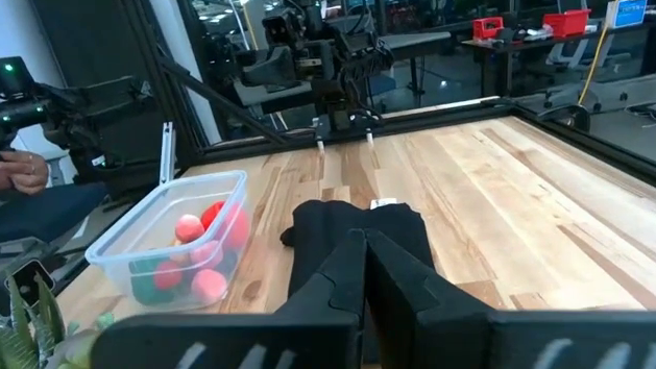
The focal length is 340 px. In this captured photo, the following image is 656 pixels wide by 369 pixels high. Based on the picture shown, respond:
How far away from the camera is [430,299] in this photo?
0.062 m

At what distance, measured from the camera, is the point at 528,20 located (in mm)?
2539

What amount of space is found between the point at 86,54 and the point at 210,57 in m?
1.203

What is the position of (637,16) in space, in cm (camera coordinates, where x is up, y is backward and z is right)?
(111.5, -220.1, 204.9)

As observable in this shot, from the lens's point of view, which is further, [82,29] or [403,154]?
[82,29]

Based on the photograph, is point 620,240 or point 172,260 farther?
point 620,240

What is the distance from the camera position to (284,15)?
0.528 meters

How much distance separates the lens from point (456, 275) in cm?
32.5

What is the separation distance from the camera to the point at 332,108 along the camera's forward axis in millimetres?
744

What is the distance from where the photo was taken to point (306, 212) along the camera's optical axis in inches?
17.12

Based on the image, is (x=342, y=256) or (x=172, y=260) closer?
(x=342, y=256)

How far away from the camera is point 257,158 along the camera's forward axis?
0.767m

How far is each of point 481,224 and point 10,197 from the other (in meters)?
2.430

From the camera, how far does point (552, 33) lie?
92.93 inches

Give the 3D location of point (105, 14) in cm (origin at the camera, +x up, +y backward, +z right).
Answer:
(147.5, -295.7, -192.2)

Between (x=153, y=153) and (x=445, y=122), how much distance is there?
68.4 cm

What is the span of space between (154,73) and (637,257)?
80.1 centimetres

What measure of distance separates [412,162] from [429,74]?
11.516 feet

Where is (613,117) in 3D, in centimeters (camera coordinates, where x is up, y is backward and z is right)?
(55.5, -273.6, 235.8)

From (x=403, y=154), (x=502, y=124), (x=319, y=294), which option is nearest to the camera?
(x=319, y=294)

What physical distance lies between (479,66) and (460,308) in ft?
12.915

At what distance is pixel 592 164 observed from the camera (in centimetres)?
47.7

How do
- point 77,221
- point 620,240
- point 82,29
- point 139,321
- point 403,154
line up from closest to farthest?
point 139,321
point 620,240
point 403,154
point 77,221
point 82,29
